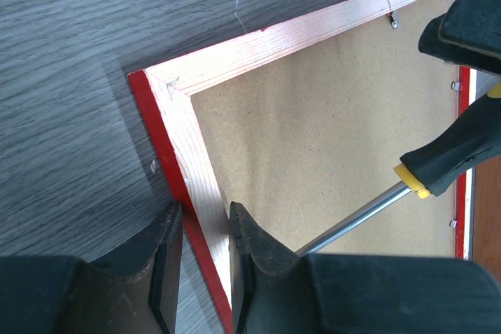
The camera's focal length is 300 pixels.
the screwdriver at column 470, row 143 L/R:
right
